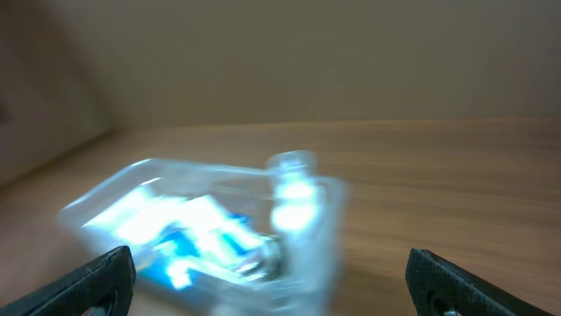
**Question:** How much depth separates the point at x=69, y=302 from the point at x=288, y=22?
[A] 79.4cm [B] 49.6cm [C] 30.9cm
**Answer:** B

**Question:** Judge whether the point at x=479, y=76 lies more than 100cm away from the camera.
[A] Yes [B] No
**Answer:** B

**Question:** How far does the point at x=479, y=76 sit from the point at x=186, y=212?
[A] 52.4cm [B] 29.0cm
**Answer:** A

**Question:** Depth estimate for the point at x=356, y=192, please.
[A] 64.7cm [B] 40.3cm
**Answer:** B

**Question:** Estimate depth: the point at x=186, y=212.
[A] 33.4cm [B] 17.0cm [C] 128.4cm [D] 65.5cm
**Answer:** A

**Question:** Next, the distance between the point at x=465, y=295 and the point at x=356, y=192.
[A] 34.2cm [B] 17.9cm [C] 9.4cm [D] 4.9cm
**Answer:** A

